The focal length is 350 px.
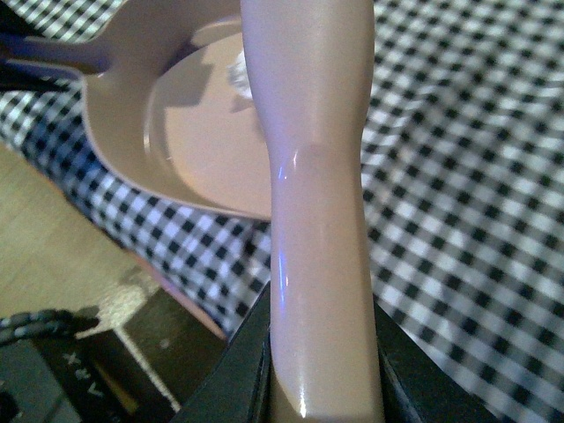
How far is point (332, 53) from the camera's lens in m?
0.091

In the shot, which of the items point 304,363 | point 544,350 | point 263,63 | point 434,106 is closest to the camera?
point 304,363

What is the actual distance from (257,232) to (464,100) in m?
0.187

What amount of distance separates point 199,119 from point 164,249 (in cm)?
10.8

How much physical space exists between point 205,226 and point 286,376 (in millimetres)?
205

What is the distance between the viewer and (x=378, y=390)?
7.1 centimetres

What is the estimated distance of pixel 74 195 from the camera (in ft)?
0.959

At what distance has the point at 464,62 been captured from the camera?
0.911 feet

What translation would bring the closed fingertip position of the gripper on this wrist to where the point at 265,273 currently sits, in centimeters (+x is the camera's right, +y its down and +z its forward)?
(-2.0, 1.9, 15.3)

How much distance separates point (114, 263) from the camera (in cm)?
93.9

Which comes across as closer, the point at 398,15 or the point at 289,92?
the point at 289,92

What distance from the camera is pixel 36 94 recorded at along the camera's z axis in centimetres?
32.3

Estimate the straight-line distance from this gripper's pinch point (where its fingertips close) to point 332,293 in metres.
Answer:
0.028

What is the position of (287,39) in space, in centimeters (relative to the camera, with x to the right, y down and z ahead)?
(0.1, -4.7, 9.2)

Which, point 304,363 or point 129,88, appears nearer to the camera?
point 304,363

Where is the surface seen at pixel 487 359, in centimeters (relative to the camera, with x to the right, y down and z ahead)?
(12.4, 8.6, 20.9)

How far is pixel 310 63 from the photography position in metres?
0.089

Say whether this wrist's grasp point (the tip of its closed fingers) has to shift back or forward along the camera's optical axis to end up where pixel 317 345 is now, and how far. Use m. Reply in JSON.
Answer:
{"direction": "back", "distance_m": 0.030}

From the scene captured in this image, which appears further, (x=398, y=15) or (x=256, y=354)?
(x=398, y=15)

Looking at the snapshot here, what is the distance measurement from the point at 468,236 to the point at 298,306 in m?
0.201

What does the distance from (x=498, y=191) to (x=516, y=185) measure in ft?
0.043

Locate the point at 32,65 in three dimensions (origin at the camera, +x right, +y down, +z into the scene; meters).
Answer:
(-0.175, -0.105, 0.243)

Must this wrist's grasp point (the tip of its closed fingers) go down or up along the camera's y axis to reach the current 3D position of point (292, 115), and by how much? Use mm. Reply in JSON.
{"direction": "up", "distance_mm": 48}

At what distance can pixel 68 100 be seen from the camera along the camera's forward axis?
31.7 centimetres

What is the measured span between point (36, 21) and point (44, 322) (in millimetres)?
722

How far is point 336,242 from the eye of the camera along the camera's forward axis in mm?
77

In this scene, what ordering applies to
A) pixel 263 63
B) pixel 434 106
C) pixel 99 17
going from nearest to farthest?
pixel 263 63 → pixel 434 106 → pixel 99 17
